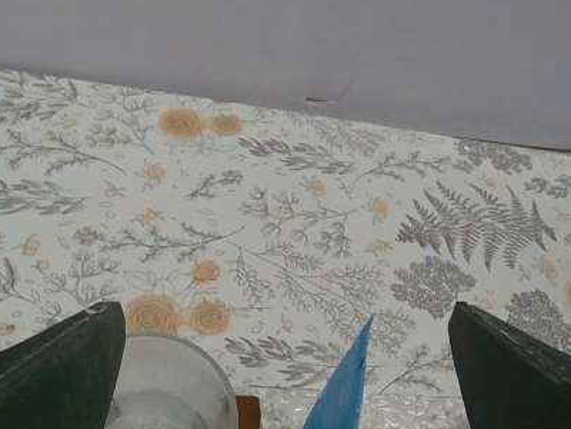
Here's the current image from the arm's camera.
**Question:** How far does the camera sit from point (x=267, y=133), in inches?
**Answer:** Roughly 20.8 in

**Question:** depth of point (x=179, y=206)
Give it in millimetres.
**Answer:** Roughly 457 mm

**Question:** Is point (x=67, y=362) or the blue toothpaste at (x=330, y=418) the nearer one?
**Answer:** Point (x=67, y=362)

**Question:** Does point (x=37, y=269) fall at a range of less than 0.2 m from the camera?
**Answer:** No

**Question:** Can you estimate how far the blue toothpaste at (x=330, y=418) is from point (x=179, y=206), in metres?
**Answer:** Roughly 0.266 m

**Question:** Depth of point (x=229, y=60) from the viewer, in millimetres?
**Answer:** Roughly 533 mm

